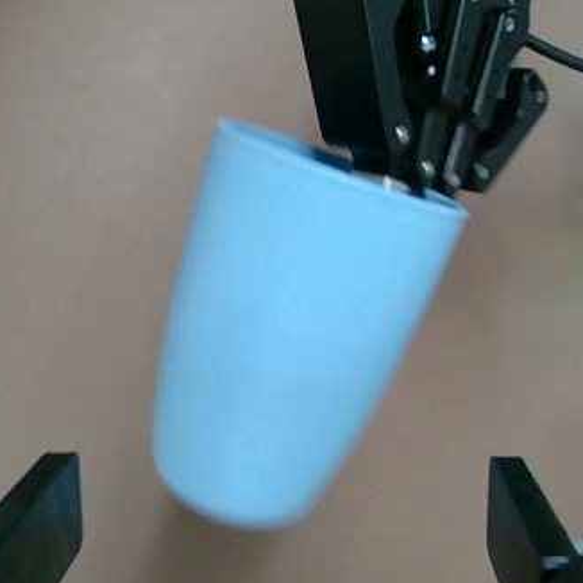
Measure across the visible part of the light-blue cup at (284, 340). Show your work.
True size ≈ 9.4 cm
Opposite edges: (173, 298), (388, 380)
Size in pixels = √((388 − 173)² + (380 − 298)²) = 230 px
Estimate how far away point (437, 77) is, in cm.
27.5
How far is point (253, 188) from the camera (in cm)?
25.5
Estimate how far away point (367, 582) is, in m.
0.53
